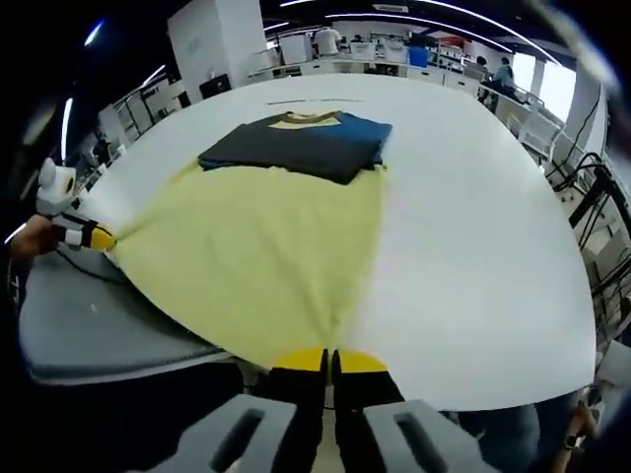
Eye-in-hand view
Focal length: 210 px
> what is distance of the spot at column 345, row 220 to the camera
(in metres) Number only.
0.193
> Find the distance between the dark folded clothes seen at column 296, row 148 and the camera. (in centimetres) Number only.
28.2
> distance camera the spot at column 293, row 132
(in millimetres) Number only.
320
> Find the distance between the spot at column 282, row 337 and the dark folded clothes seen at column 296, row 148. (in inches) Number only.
10.4
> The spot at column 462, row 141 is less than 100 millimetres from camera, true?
nope
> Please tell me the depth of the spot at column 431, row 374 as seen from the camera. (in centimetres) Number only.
11.2
